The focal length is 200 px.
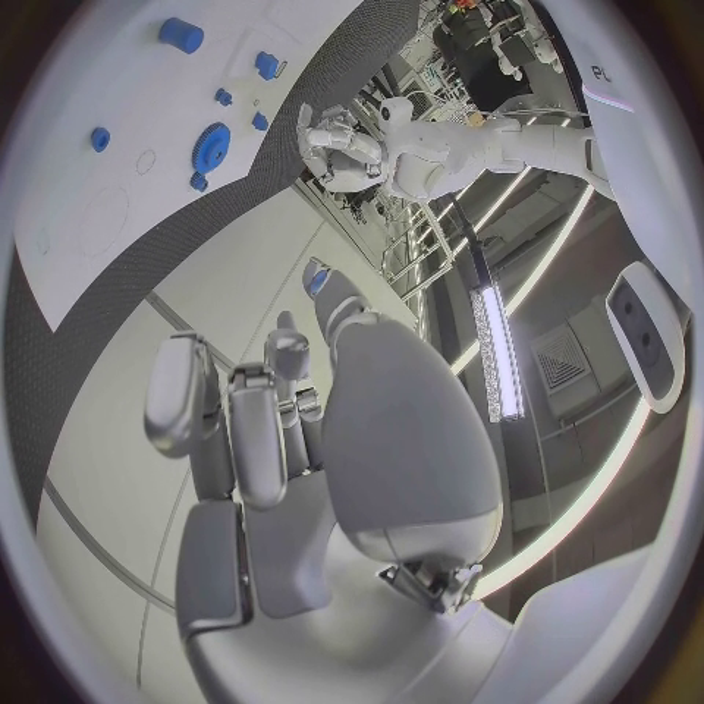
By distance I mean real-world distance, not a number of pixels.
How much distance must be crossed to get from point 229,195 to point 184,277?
85.6cm

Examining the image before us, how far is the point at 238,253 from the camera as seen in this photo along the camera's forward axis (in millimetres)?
1135

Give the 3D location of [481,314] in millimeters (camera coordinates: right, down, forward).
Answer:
(481, -105, 598)

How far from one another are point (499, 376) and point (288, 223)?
142.9 centimetres

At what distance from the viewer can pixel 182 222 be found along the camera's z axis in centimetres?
26.2

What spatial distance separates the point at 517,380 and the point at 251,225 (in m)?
1.537

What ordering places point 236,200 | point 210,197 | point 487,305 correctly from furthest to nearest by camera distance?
point 487,305
point 236,200
point 210,197

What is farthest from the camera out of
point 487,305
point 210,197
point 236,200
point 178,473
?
point 178,473

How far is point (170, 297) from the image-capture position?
2.764 ft

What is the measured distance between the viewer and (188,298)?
0.918 meters

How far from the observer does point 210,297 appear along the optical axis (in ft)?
3.352

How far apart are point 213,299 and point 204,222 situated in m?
0.846

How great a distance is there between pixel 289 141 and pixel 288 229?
991mm

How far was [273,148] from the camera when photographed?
0.355 m

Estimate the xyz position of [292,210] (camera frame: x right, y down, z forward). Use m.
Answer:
(-0.376, -0.821, 1.278)

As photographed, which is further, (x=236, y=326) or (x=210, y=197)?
(x=236, y=326)

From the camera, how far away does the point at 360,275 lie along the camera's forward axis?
162.4cm

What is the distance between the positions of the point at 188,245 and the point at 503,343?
35.56 inches

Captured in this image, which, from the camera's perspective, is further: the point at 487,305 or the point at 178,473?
the point at 178,473

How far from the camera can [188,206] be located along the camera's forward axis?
24.8cm

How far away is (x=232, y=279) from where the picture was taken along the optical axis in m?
1.127

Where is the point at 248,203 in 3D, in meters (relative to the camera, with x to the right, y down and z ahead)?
(-0.283, -0.353, 0.487)

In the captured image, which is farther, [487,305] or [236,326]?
[236,326]
